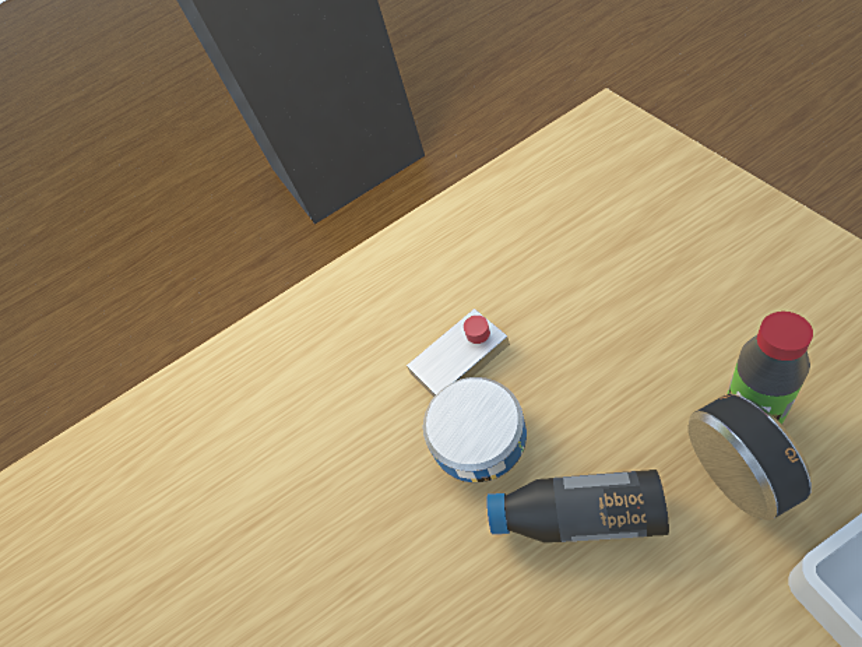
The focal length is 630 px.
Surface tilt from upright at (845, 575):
90 degrees
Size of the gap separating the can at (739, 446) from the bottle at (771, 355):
0.4 centimeters
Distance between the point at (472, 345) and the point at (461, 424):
9.0 centimeters
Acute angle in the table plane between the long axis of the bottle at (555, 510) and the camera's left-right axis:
1 degree
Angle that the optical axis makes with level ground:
54 degrees
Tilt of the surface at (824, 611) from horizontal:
89 degrees
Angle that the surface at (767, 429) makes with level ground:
4 degrees
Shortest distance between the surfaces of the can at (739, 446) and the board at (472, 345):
17.3 centimeters
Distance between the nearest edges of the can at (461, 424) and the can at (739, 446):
12.4 centimeters
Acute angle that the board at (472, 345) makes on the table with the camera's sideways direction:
40 degrees
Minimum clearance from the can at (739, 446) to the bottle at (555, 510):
3.7 centimeters
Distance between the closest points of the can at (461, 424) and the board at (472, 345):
0.6 centimeters
